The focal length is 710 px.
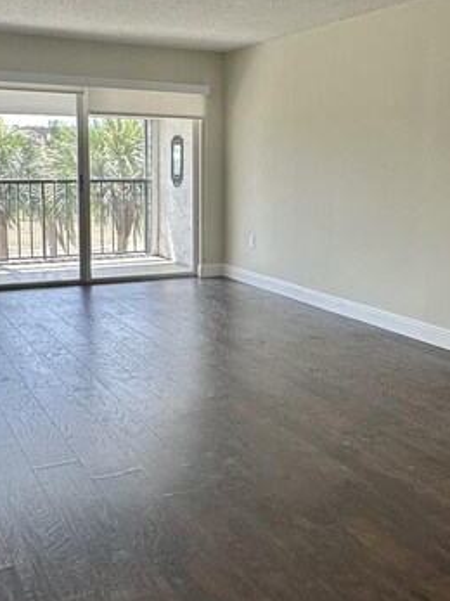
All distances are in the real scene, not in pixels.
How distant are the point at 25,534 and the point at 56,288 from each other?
4750mm

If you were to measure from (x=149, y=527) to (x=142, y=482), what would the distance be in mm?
360

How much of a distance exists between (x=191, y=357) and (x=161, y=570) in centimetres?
244

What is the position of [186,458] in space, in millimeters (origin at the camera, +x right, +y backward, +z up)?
(-159, -3227, -683)

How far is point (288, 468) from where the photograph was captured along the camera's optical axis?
3109mm

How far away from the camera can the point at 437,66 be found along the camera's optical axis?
15.5ft

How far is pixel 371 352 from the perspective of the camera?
16.1ft

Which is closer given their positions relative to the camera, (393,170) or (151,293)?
(393,170)

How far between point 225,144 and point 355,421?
476 centimetres

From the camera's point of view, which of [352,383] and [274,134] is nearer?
[352,383]

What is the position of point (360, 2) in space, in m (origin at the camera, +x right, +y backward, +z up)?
(1.00, -5.00, 2.19)

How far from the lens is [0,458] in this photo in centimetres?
326

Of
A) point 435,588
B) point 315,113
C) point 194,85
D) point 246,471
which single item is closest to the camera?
point 435,588

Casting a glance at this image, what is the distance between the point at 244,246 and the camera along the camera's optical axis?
7.56m

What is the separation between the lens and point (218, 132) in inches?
303

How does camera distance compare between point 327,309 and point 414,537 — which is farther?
point 327,309

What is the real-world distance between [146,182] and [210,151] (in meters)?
1.23

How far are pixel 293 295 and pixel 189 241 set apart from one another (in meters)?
2.05

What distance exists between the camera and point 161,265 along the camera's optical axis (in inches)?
335

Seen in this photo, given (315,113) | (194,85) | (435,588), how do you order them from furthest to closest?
(194,85)
(315,113)
(435,588)

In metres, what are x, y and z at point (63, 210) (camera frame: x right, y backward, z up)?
(-1.79, -8.11, 1.04)

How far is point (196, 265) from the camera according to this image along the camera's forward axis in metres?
7.95

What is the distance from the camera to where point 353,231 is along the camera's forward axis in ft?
19.1
